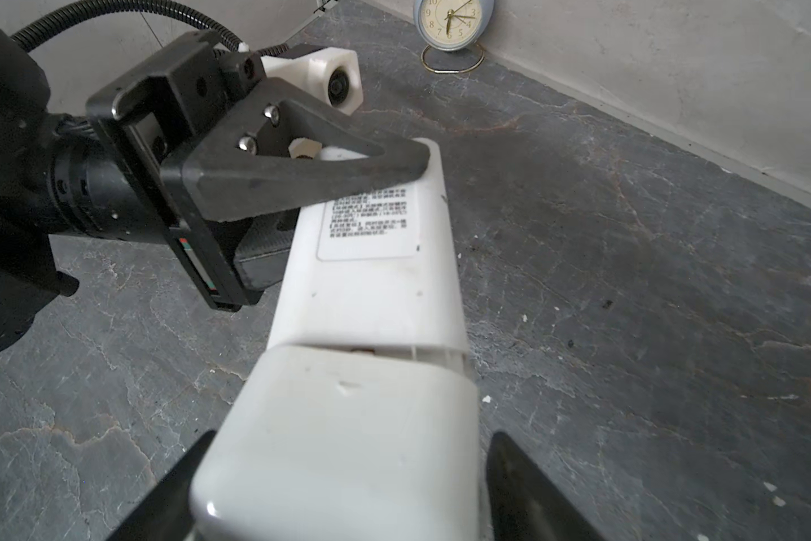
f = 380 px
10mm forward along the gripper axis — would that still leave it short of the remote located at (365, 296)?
yes
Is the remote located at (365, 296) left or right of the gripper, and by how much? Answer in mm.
Maybe 4mm to the right.
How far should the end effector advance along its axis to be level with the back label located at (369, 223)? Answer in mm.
Close to 50mm.
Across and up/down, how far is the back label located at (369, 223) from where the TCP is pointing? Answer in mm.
5mm to the right and 34mm up, then it's aligned.
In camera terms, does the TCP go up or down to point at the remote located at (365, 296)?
Up from the camera's view.
